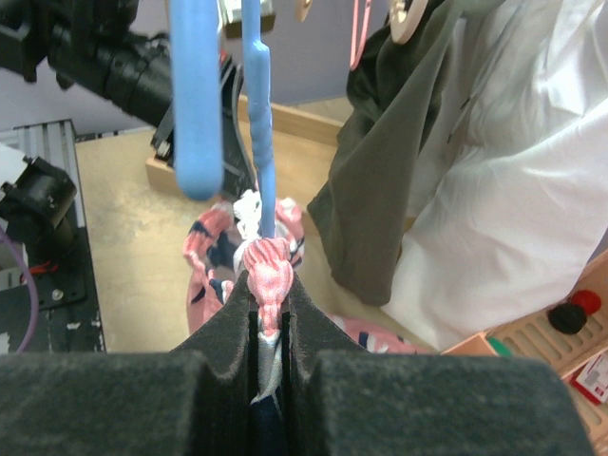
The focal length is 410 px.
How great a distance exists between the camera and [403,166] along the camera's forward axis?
0.372 metres

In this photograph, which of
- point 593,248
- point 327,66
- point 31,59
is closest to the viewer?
point 31,59

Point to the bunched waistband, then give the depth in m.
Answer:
(270,280), 0.121 m

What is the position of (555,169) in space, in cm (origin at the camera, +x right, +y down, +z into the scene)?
(20.6, -4.8, 35.3)

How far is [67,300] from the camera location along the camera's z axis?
0.523 meters

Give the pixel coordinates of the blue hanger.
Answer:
(197, 104)

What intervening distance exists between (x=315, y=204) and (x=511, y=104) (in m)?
0.279

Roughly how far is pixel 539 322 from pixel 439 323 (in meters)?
0.176

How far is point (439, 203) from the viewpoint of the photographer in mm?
517

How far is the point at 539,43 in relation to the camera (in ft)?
1.356

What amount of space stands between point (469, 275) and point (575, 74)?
0.733 feet

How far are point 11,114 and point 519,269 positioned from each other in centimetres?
81.4

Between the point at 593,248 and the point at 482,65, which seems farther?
the point at 482,65

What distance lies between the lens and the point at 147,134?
753mm

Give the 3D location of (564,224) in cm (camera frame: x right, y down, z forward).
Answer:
(22.3, -0.3, 36.8)

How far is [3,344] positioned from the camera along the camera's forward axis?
0.478 meters

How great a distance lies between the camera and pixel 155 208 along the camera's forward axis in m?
0.650

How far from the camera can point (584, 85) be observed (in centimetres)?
36.1

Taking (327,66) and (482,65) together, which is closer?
(482,65)
